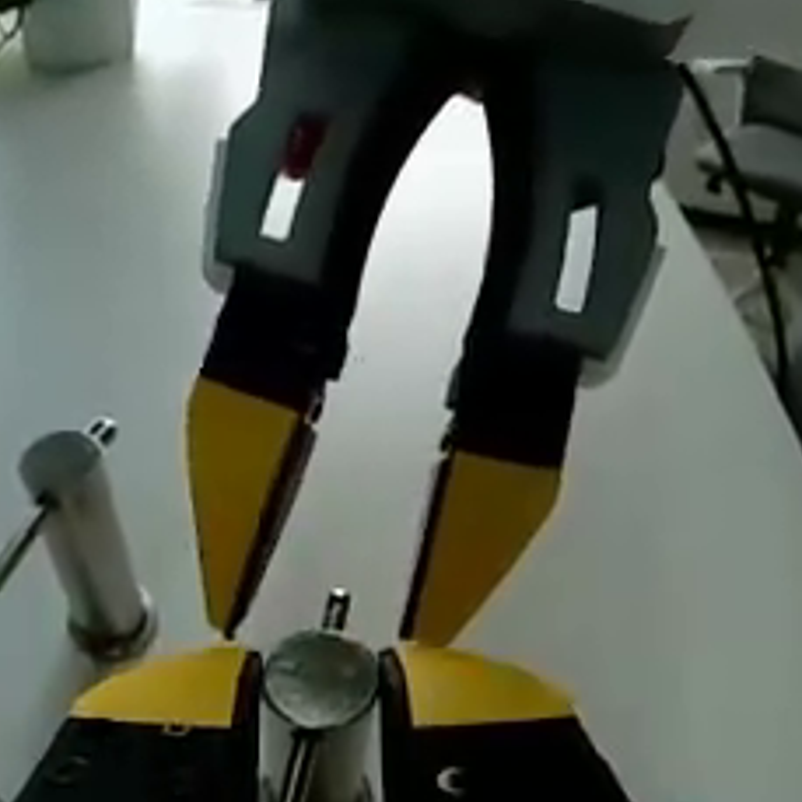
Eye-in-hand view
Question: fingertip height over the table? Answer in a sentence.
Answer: The drop is 64 mm.

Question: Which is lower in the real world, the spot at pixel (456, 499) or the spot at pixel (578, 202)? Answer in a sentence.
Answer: It's the spot at pixel (456, 499).

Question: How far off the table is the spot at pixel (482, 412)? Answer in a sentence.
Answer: It's 94 mm up.

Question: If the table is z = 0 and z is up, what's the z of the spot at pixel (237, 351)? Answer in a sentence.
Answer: It's 98 mm up.

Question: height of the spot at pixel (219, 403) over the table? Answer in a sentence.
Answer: It's 91 mm up.

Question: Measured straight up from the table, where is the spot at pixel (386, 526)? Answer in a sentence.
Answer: Its height is 0 mm.

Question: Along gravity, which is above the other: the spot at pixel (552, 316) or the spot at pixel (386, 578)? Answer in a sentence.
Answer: It's the spot at pixel (552, 316).

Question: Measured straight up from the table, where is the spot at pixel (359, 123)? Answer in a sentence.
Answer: It's 134 mm up.

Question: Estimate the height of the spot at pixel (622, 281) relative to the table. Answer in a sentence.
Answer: It's 114 mm up.

